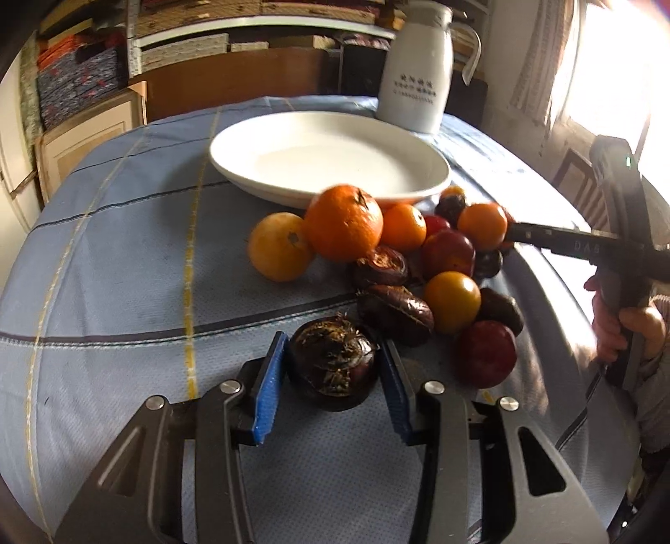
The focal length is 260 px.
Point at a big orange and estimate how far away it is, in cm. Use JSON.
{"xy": [343, 219], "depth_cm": 12.9}
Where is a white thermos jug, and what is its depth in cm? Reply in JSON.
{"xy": [424, 97], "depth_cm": 37.4}
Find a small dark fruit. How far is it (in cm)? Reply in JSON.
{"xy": [331, 369], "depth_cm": 9.5}
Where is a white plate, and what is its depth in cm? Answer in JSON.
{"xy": [280, 157], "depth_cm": 26.6}
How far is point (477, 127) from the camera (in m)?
1.229
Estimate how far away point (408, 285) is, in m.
0.171
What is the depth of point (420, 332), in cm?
11.2
